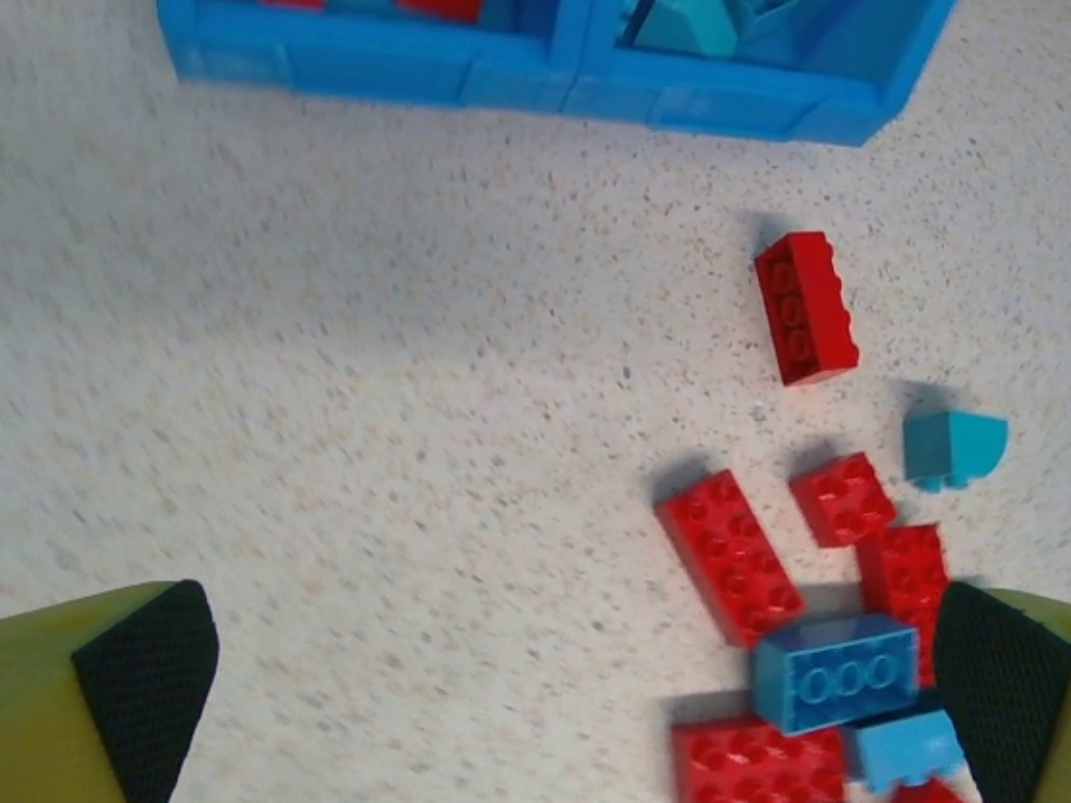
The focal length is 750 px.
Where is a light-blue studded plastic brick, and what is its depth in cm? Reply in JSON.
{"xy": [689, 20], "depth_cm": 34.3}
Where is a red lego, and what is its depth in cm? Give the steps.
Position in the image: (749, 595)
Edge pixels: (690, 489), (770, 630)
Size in the image = sqrt((770 - 690)^2 + (630 - 489)^2) = 162 px
Actual size: about 6.3 cm
Distance = focal length * actual size / size in the image = 750 * 6.3 / 162 = 29.2 cm
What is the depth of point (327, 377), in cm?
29.6
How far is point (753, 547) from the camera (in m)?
0.300
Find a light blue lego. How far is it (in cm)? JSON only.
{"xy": [826, 672], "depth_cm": 28.2}
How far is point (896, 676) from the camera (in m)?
0.294
